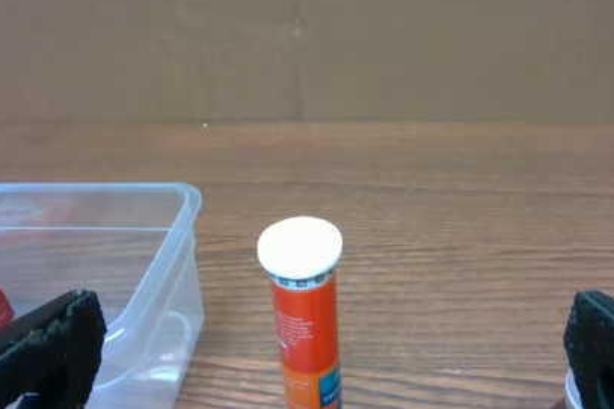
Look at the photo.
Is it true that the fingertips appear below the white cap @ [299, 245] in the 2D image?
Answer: Yes
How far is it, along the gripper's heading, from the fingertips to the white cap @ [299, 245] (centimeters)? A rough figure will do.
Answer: 9 cm
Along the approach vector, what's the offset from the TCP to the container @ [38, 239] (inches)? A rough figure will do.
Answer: 8 in
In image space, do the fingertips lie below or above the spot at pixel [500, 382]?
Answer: Above
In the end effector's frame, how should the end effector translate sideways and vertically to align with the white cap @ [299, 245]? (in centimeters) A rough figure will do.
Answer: Left 1 cm; down 5 cm
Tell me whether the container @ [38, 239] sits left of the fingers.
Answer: Yes
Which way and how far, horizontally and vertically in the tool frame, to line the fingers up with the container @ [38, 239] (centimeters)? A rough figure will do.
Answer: Left 21 cm; down 14 cm
